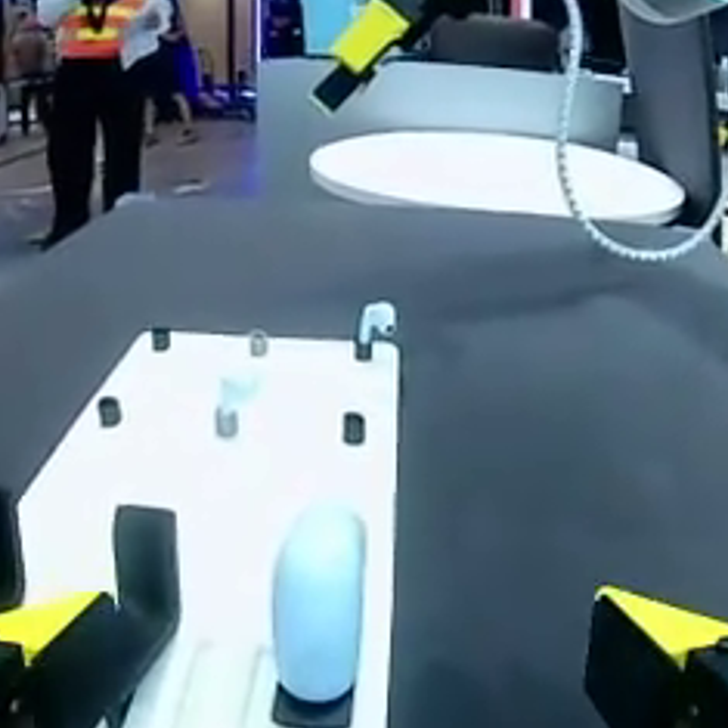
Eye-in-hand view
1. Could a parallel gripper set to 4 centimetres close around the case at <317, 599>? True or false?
True
